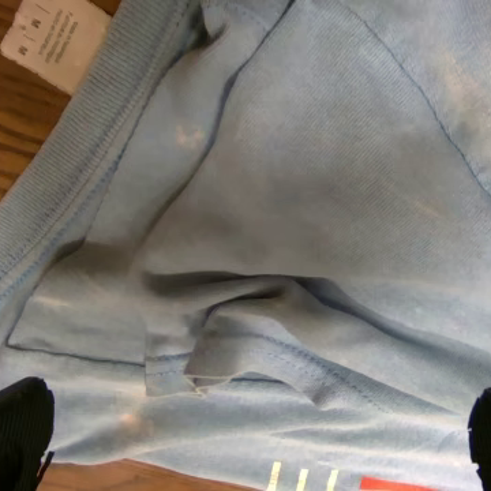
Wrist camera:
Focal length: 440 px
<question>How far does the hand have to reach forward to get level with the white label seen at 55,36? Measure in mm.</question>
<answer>About 72 mm, forward only.</answer>
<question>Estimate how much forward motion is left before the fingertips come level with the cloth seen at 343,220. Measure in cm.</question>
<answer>6.6 cm more.</answer>
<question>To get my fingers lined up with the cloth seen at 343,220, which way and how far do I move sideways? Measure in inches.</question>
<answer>Roughly 1.1 in to the right.</answer>
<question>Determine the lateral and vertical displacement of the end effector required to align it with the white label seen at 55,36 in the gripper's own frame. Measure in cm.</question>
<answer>Shift 6.1 cm to the left and 7.1 cm up.</answer>
